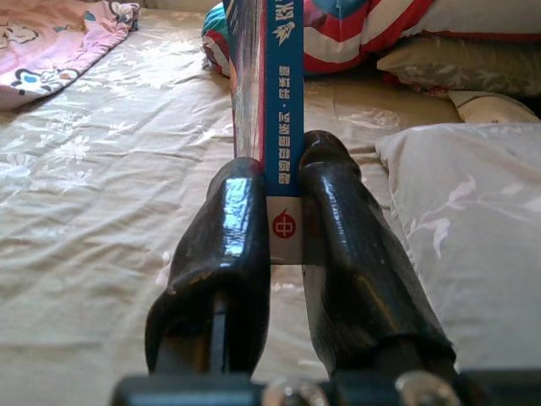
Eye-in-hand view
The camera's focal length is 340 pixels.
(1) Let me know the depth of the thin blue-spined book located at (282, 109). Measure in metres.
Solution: Roughly 0.083 m from the viewpoint.
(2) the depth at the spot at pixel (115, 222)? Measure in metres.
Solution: It's about 0.524 m away.
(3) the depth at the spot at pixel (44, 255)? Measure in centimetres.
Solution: Close to 47.4 cm.
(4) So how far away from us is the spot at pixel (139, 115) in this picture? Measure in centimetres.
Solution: It's roughly 76.8 cm from the lens.
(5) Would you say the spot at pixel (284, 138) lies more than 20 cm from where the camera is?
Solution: Nope
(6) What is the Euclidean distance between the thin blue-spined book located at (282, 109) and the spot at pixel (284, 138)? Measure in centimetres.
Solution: About 0.7 cm, straight-line.
